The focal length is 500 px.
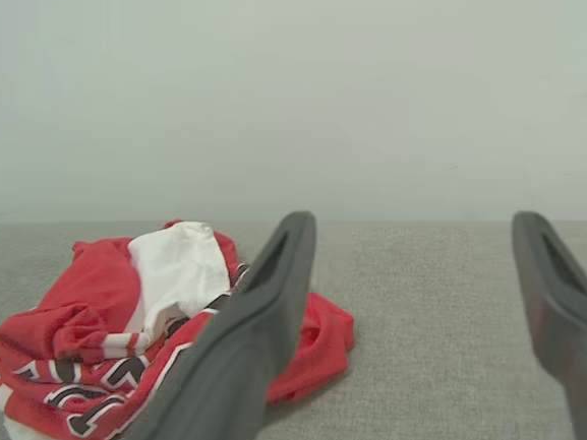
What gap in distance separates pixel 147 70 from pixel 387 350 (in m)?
0.527

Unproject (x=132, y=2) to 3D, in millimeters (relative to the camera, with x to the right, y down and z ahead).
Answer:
(-192, -266, 642)

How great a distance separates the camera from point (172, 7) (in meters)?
0.629

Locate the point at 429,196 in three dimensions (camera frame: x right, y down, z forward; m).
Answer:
(0.178, -0.031, 0.636)

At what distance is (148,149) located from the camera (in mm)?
733

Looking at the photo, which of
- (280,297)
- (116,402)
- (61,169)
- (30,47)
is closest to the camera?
(280,297)

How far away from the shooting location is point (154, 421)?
0.072m

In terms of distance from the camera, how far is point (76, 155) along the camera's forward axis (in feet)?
2.543

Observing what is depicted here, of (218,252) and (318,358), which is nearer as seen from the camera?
(318,358)

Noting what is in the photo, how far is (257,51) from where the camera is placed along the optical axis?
24.41 inches

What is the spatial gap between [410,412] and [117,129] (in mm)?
606

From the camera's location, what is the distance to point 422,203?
2.114ft

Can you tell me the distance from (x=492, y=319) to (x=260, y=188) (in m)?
0.453

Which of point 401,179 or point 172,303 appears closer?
point 172,303

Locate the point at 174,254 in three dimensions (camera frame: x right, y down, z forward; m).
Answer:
(-0.075, 0.022, 0.349)

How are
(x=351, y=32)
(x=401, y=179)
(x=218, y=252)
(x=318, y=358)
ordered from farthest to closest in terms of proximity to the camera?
(x=401, y=179)
(x=351, y=32)
(x=218, y=252)
(x=318, y=358)

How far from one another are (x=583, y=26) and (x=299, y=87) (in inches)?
13.51

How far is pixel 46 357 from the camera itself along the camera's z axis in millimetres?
257

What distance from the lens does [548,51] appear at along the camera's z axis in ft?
1.681

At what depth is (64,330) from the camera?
0.835 ft

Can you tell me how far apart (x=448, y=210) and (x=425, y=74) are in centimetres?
18.3

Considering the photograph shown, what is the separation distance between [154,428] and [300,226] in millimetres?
47

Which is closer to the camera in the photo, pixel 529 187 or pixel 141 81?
pixel 529 187
